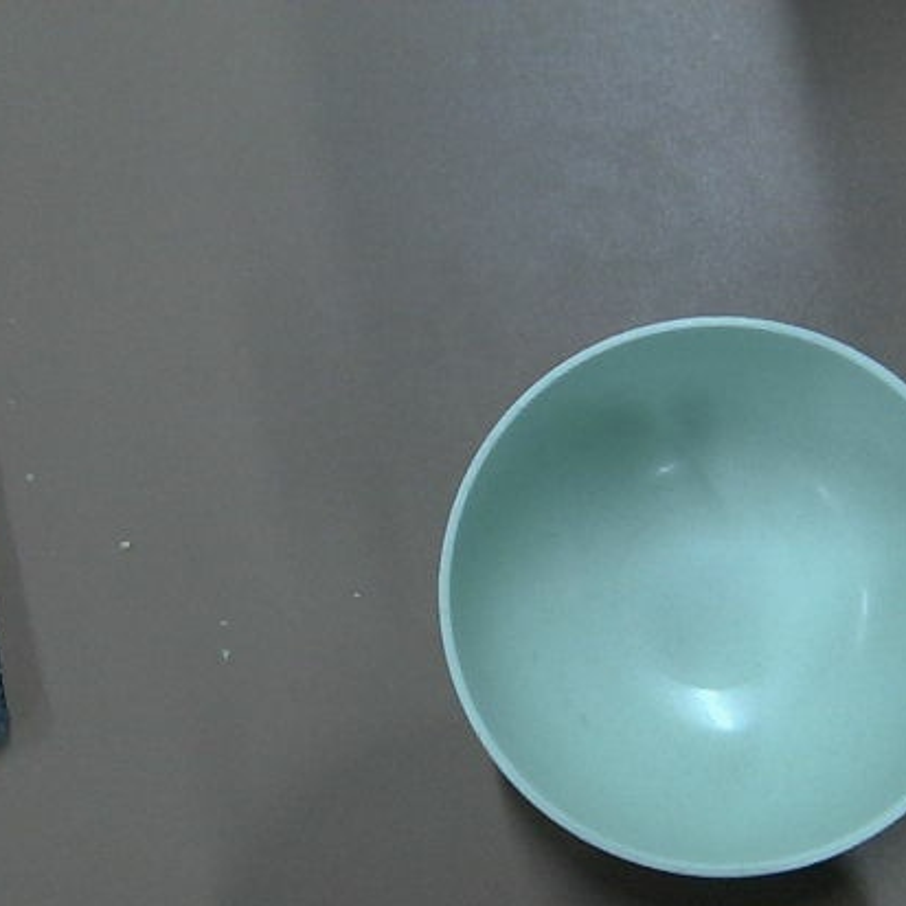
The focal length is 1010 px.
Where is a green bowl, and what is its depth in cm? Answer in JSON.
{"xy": [727, 582], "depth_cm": 29.5}
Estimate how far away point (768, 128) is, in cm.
31.3
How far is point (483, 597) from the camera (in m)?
0.266
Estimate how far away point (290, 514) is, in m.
0.322
